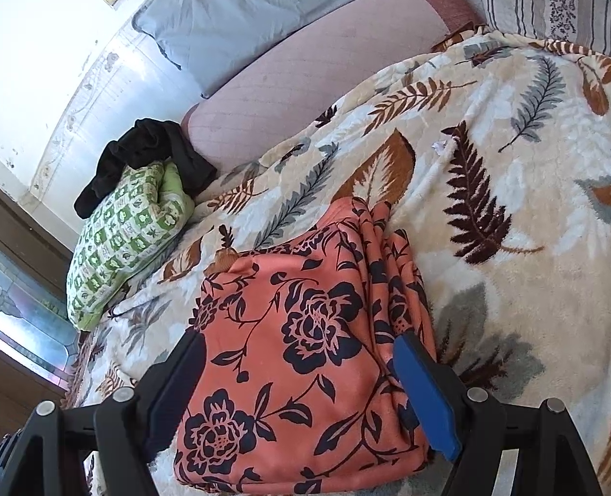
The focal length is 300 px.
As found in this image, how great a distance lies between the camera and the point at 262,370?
20.5 centimetres

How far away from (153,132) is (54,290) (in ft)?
2.94

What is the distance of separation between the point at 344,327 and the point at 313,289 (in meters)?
0.05

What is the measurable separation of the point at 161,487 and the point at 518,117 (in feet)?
1.98

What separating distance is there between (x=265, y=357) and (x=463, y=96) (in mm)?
415

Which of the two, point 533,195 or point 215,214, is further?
point 215,214

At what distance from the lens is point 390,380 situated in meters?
0.16

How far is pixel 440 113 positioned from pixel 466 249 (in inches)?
9.27

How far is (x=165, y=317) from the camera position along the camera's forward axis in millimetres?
475

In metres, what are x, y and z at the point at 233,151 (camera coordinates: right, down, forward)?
(-0.156, -0.212, 0.615)

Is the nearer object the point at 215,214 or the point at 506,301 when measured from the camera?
the point at 506,301

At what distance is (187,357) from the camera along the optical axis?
95 mm

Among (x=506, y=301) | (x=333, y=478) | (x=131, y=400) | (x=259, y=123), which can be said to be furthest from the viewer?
(x=259, y=123)

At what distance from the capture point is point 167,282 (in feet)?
1.72

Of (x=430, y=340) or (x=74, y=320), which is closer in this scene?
(x=430, y=340)

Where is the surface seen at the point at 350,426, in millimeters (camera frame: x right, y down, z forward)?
(25, 97, 141)

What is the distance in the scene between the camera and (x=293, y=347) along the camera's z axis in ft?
0.68

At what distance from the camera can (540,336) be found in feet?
0.48

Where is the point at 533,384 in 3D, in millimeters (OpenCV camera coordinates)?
(145, 85, 133)

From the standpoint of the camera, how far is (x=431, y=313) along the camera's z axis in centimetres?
21.3

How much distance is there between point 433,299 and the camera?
21.8 centimetres

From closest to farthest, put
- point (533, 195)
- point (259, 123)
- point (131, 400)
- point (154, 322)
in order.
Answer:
1. point (131, 400)
2. point (533, 195)
3. point (154, 322)
4. point (259, 123)

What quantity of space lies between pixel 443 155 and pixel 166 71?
2.726 ft
